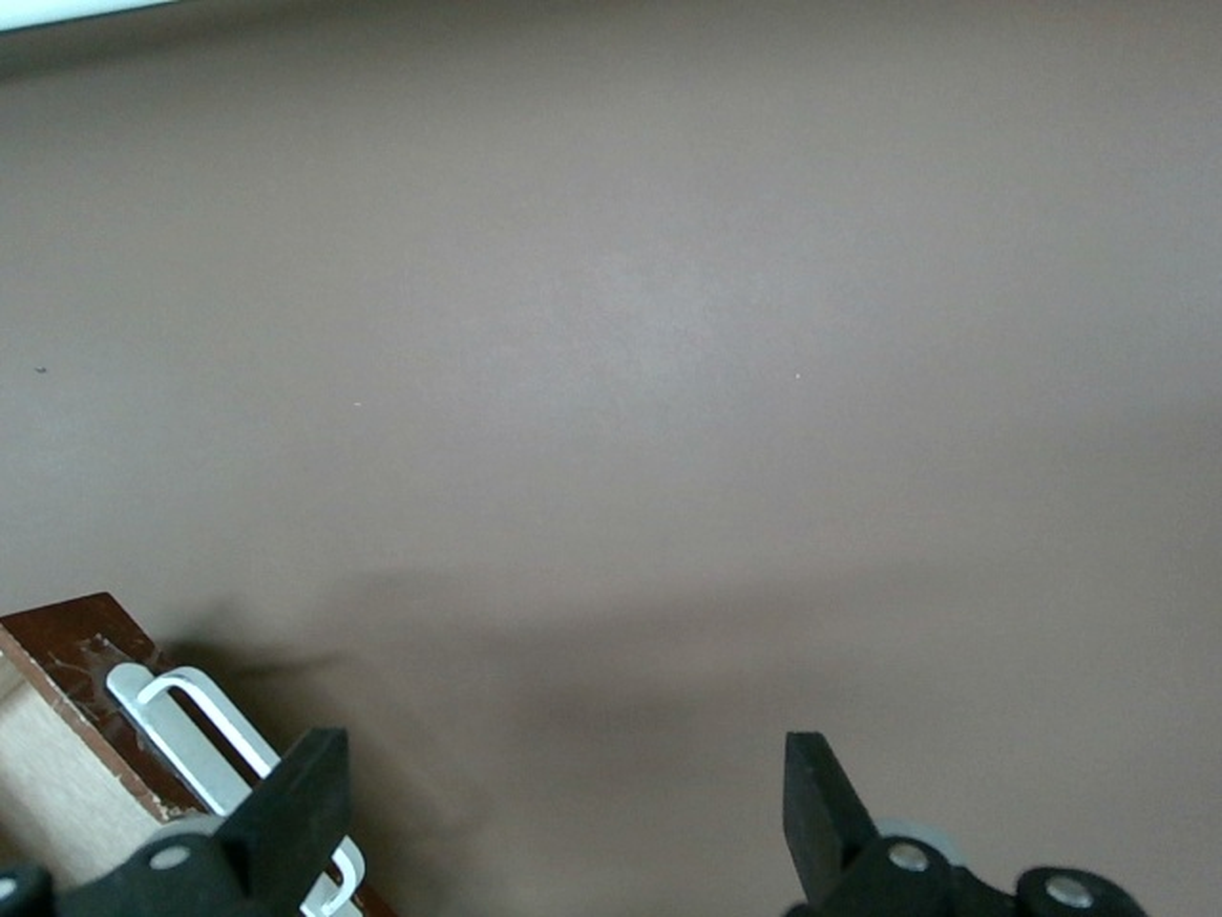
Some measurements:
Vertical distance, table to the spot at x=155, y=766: 6.8 inches
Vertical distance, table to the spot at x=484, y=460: 0.0 inches
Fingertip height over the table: 14.7 inches
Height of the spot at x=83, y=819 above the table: 5.3 inches
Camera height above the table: 20.9 inches
